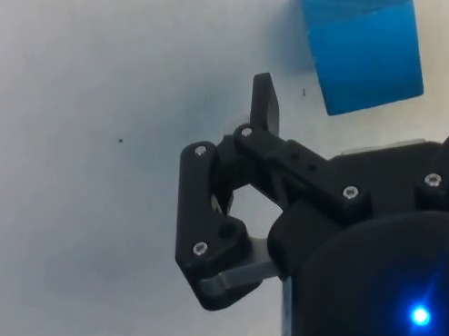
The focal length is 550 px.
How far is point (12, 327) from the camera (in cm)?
43.4
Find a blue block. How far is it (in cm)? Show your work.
Position in the image: (360, 22)
Opposite edges: (312, 52), (415, 27)
Apparent size = √((415 − 312)² + (52 − 27)²) = 106 px
True size ≈ 4.8 cm
Distance from the camera = focal length × true size ÷ apparent size = 550 × 4.8 ÷ 106 = 24.9 cm
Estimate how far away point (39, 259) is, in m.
0.39
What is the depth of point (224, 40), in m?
0.30
